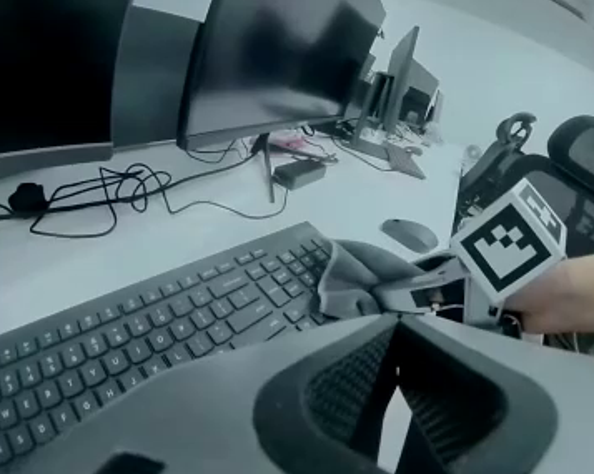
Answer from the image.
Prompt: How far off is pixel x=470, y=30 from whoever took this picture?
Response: Its depth is about 2.09 m.

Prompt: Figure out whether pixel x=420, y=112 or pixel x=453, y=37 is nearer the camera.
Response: That's pixel x=420, y=112.

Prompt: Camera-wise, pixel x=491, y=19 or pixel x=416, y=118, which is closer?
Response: Looks like pixel x=416, y=118.

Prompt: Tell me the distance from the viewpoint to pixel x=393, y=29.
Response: About 2.67 m from the camera.

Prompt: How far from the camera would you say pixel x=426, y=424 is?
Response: Approximately 0.08 m.

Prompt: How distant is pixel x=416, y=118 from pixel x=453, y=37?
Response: I'd say 2.24 m.

